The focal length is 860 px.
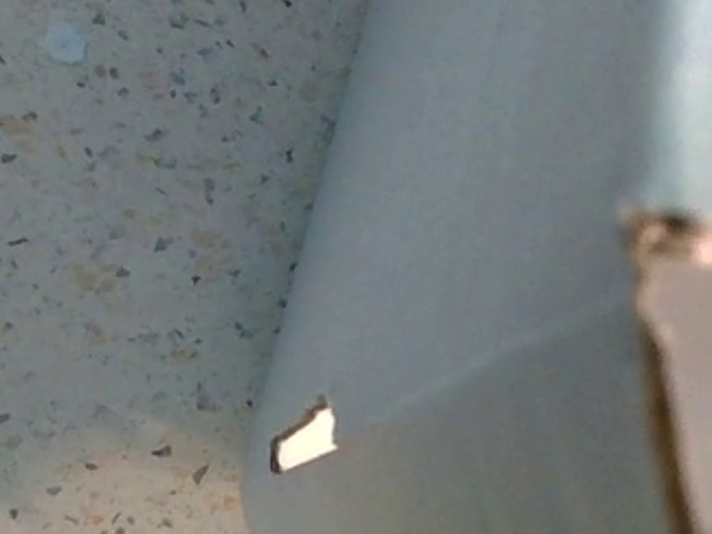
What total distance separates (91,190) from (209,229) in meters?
0.022

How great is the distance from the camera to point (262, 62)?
0.569ft

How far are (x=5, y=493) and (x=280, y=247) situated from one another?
0.065 metres

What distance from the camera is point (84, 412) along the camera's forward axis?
148 millimetres

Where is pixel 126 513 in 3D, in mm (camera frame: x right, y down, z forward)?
(-40, 42, 146)

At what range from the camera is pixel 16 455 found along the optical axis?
0.471ft

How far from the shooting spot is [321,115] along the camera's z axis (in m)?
0.174

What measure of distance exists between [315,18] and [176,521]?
0.335 ft

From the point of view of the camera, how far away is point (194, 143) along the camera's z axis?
0.166 meters

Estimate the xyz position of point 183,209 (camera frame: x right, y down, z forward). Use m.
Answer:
(-0.032, -0.010, 0.162)

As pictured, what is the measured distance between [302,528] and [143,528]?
4.8cm

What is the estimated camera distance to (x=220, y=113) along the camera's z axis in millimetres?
169

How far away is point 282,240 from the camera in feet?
0.543

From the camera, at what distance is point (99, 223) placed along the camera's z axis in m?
0.157

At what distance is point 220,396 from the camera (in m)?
0.155

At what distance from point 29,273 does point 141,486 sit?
4.2cm

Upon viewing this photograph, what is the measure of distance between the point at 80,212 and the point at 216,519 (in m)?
0.060

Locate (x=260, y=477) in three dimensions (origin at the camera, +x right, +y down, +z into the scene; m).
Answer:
(-0.015, 0.034, 0.135)
